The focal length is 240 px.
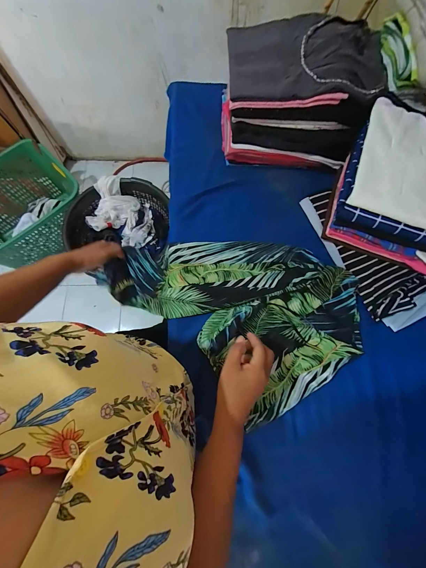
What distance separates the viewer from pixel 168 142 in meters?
0.59

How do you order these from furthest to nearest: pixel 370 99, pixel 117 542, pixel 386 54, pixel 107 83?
pixel 107 83
pixel 386 54
pixel 370 99
pixel 117 542

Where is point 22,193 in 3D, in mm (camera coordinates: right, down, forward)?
(-1124, -533, 1421)

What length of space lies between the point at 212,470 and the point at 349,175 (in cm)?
51.9

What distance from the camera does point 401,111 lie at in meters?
0.43

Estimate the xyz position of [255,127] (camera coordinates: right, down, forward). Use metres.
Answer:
(0.086, -0.322, 0.495)

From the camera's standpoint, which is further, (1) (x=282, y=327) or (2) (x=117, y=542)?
(1) (x=282, y=327)

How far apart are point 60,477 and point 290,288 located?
0.43 meters

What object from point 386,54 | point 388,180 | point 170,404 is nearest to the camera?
point 170,404

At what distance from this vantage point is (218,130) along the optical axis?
58.4cm

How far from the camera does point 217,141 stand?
1.884 feet

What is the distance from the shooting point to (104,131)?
1445mm

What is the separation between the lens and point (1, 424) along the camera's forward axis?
0.474 ft

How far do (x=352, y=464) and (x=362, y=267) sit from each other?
36.9 cm

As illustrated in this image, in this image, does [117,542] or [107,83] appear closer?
[117,542]

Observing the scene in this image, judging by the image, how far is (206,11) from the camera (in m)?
0.91

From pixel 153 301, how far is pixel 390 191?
0.47 meters

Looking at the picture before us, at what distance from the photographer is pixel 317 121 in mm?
482

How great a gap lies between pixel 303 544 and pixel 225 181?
0.69 meters

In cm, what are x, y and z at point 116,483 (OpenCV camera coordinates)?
(-6.8, 14.0, 16.9)

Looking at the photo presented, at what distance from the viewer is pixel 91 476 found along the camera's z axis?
162 millimetres

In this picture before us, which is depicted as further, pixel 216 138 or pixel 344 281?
pixel 216 138

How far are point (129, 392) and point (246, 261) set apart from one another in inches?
13.83
